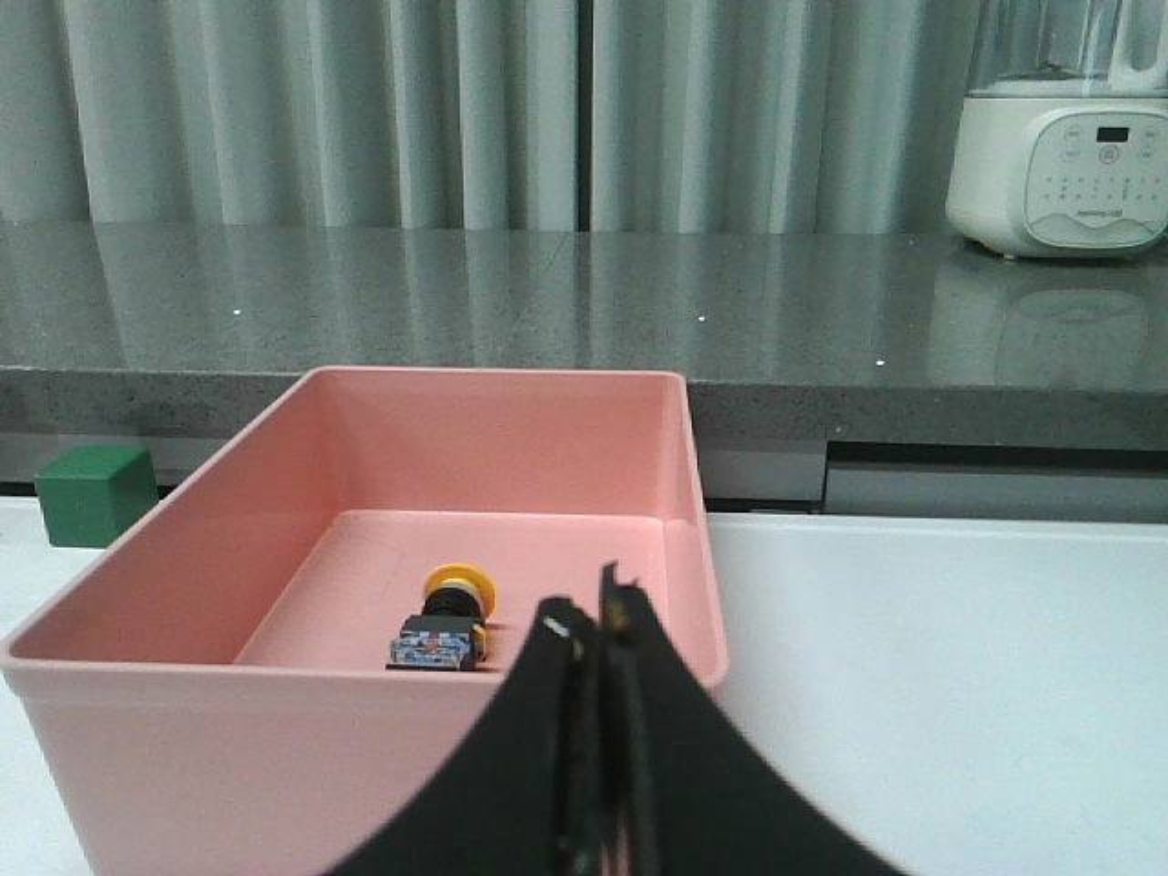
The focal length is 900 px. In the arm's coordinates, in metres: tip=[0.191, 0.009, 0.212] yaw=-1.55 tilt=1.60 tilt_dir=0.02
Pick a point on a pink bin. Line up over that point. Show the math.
Pink bin: pixel (221, 716)
Going straight down, the gripper lands: below the picture
Gap right in the picture: about -0.123 m
Gap up in the picture: about 0.147 m
Picture right, in the arm's axes = (cos(yaw), sin(yaw)) = (cos(-1.55), sin(-1.55)) = (0.021, -1.000)
Picture up, in the arm's axes = (-sin(yaw), cos(yaw)) = (1.000, 0.021)
Move = gap right * picture right + gap up * picture up = -0.123 * (0.021, -1.000) + 0.147 * (1.000, 0.021) = (0.144, 0.126) m
Goal = tip + move = (0.191, 0.009) + (0.144, 0.126) = (0.335, 0.135) m
Length of the move = sqrt(0.144^2 + 0.126^2) = 0.191 m
Lined up before the move (within 0.02 m)? 0.191 >= 0.02, so no
